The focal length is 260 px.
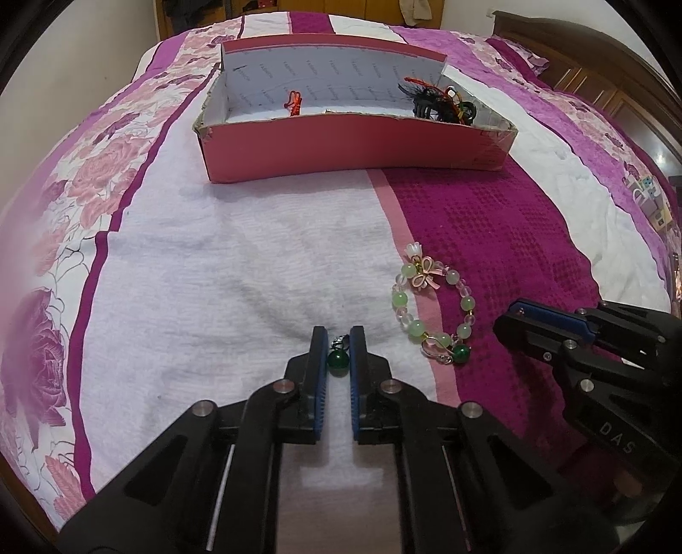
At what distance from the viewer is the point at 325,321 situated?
0.120 m

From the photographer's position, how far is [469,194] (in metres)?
0.179

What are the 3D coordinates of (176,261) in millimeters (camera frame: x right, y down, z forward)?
(-91, -5, 129)

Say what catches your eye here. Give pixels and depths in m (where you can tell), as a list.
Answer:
- wooden headboard (597, 68)
- pink bow (424, 271): 0.131 m
- pink box (353, 149): 0.164 m
- green bead earring (337, 360): 0.110 m

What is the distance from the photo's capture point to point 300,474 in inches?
3.26

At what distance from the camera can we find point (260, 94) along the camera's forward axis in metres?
0.242

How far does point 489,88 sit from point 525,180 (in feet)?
1.503

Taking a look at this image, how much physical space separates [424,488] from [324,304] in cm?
9.3

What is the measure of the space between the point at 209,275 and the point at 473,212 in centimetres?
17.8

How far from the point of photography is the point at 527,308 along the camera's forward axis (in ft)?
0.391

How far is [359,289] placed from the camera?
129 millimetres

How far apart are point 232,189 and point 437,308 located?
14.8 centimetres

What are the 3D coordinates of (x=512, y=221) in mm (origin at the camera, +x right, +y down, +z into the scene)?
(135, -38, 166)

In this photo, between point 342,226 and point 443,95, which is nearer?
point 342,226

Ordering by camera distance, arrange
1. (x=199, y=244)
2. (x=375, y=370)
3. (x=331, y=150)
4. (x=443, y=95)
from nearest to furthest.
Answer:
(x=375, y=370)
(x=199, y=244)
(x=331, y=150)
(x=443, y=95)

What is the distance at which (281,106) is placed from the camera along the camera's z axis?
0.248 m

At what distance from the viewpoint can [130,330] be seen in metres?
0.104

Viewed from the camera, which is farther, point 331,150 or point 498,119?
point 498,119
